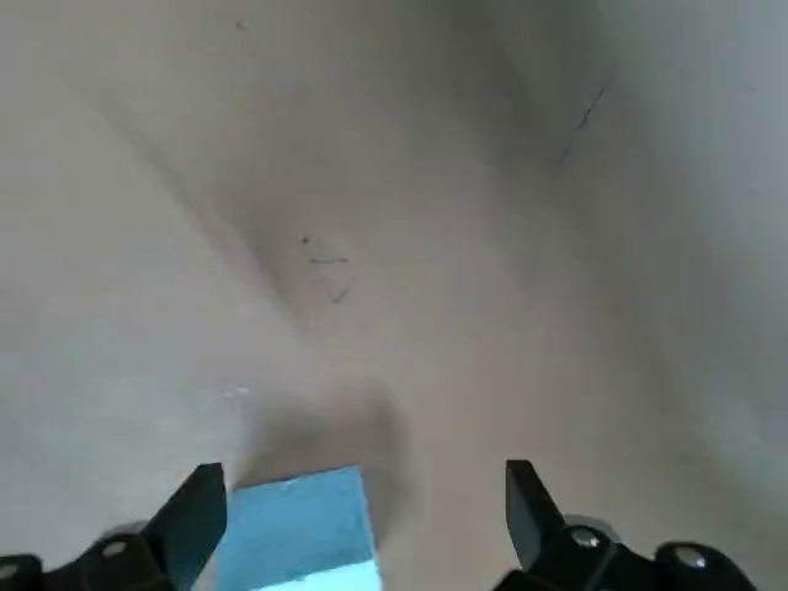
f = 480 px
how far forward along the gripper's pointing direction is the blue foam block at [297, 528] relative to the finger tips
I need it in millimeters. 34 millimeters.
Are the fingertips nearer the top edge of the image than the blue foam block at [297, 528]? Yes.
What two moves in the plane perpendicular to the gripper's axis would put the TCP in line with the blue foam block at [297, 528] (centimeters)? Left 3.2 centimeters and down 4.5 centimeters.
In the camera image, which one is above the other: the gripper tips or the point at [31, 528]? The gripper tips.
